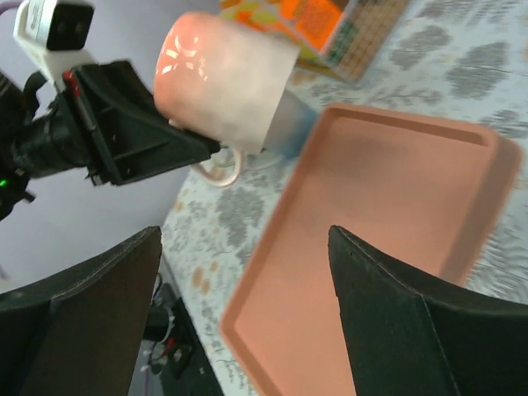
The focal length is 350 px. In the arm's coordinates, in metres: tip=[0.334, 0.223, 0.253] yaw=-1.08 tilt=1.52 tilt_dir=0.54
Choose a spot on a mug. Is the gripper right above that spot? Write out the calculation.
Mug: pixel (225, 80)
Going straight down, the gripper lands at: (479, 324)
Gap right in the picture ≈ -0.016 m
Gap up in the picture ≈ 0.120 m
Picture right, in the arm's axes = (cos(yaw), sin(yaw)) = (cos(-1.08), sin(-1.08)) = (0.471, -0.882)
Picture up, in the arm's axes = (-sin(yaw), cos(yaw)) = (0.882, 0.471)
Move = gap right * picture right + gap up * picture up = -0.016 * (0.471, -0.882) + 0.120 * (0.882, 0.471) = (0.098, 0.071) m
New position = tip + move = (0.334, 0.223) + (0.098, 0.071) = (0.432, 0.294) m
Distance to move = sqrt(0.098^2 + 0.071^2) = 0.121 m
Lined up (within 0.02 m)? 0.121 >= 0.02, so no
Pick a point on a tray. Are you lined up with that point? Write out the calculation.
Tray: pixel (396, 239)
Going straight down, the gripper lands at: (479, 324)
Gap right in the picture ≈ -0.039 m
Gap up in the picture ≈ 0.086 m
Picture right, in the arm's axes = (cos(yaw), sin(yaw)) = (cos(-1.08), sin(-1.08)) = (0.471, -0.882)
Picture up, in the arm's axes = (-sin(yaw), cos(yaw)) = (0.882, 0.471)
Move = gap right * picture right + gap up * picture up = -0.039 * (0.471, -0.882) + 0.086 * (0.882, 0.471) = (0.057, 0.075) m
New position = tip + move = (0.334, 0.223) + (0.057, 0.075) = (0.391, 0.298) m
Distance to move = sqrt(0.057^2 + 0.075^2) = 0.094 m
Lined up (within 0.02 m)? 0.094 >= 0.02, so no
